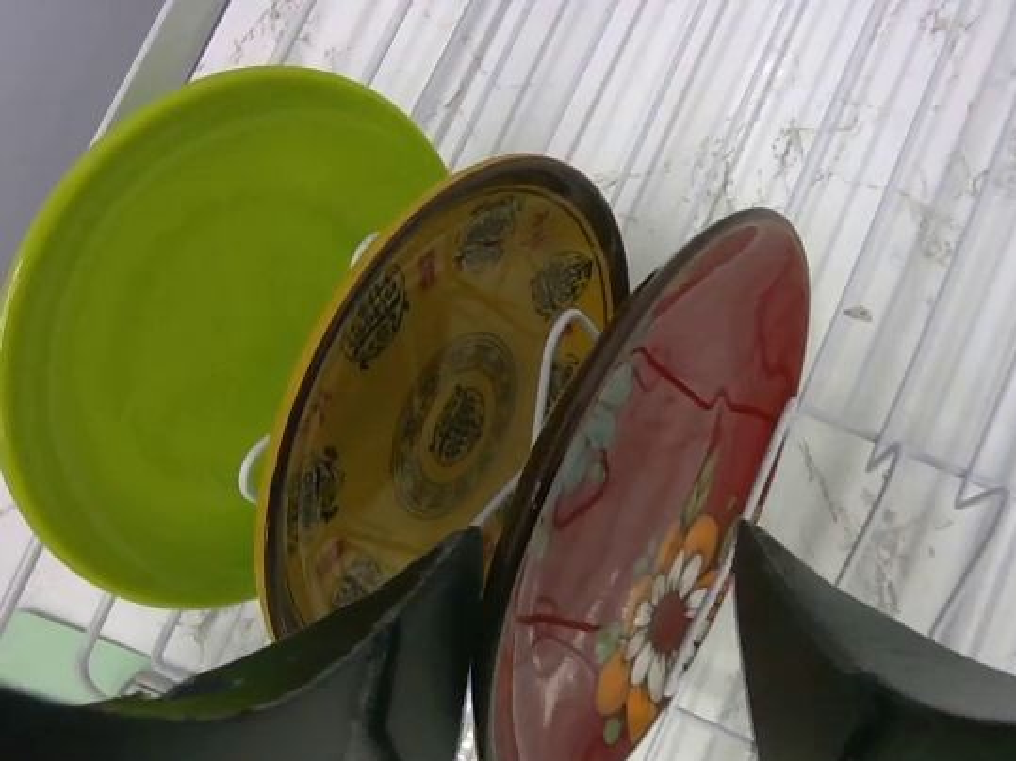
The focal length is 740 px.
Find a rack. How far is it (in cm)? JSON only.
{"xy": [986, 164], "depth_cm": 28.1}
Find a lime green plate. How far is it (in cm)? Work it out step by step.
Location: (178, 268)
Endpoints: (71, 565), (296, 69)
Apparent size = sqrt((296 - 71)**2 + (565 - 69)**2) = 545 px
Physical size ~ 12.3 cm
Depth = focal length * physical size / apparent size = 740 * 12.3 / 545 = 16.7 cm
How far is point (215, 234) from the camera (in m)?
0.171
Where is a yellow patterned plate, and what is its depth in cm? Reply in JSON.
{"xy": [404, 422], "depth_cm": 18.0}
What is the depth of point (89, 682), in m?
0.264
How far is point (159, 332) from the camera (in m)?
0.166
